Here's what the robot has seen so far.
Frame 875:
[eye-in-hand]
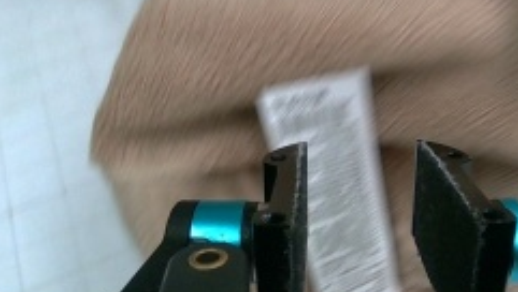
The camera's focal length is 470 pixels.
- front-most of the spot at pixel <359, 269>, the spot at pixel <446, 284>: the spot at pixel <446, 284>
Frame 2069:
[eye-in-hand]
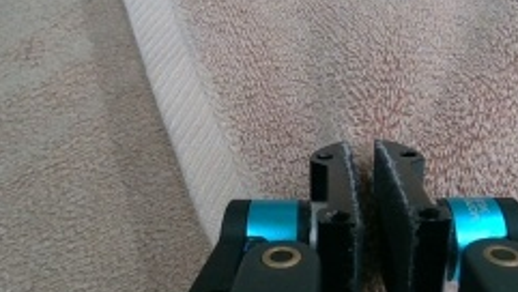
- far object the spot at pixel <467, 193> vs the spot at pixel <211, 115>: the spot at pixel <211, 115>
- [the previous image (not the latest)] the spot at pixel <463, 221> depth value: 0.076 m
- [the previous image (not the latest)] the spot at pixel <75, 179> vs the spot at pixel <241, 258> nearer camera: the spot at pixel <241, 258>
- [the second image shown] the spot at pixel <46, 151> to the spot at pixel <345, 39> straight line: 0.125 m
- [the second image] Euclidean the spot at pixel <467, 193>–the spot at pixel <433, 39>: 0.064 m
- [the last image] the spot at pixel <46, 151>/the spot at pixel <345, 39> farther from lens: the spot at pixel <46, 151>
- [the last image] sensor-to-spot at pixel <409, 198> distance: 0.083 m
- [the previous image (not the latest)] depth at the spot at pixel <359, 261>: 0.158 m
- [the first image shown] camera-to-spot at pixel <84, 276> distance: 0.193 m
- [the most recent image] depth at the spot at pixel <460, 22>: 0.168 m
